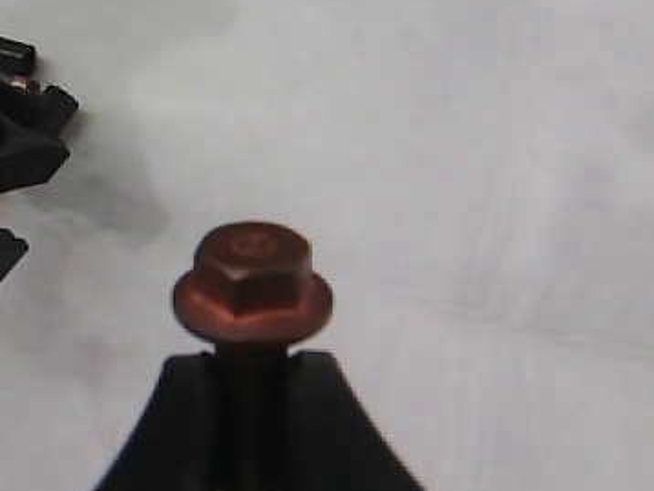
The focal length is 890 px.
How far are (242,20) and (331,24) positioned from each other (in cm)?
4.5

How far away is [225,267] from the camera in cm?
10.1

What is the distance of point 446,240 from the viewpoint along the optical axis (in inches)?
16.29

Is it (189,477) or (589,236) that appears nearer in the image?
(189,477)

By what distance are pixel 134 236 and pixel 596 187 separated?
211 mm

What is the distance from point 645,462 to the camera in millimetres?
394

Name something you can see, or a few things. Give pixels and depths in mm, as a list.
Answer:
- bolt (253, 289): 101 mm

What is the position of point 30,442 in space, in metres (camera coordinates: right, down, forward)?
(-0.125, 0.083, 0.383)

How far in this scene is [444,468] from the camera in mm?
389

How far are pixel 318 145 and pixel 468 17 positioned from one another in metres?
0.100

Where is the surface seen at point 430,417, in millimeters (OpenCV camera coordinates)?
(42, 71, 394)

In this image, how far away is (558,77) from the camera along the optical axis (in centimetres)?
43.6

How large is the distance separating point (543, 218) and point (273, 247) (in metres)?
0.331

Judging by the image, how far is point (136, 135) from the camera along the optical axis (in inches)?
16.52

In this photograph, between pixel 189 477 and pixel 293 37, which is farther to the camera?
pixel 293 37

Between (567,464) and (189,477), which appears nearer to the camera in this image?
(189,477)

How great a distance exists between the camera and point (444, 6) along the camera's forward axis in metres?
0.444

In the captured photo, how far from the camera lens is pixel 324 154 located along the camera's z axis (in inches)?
16.61
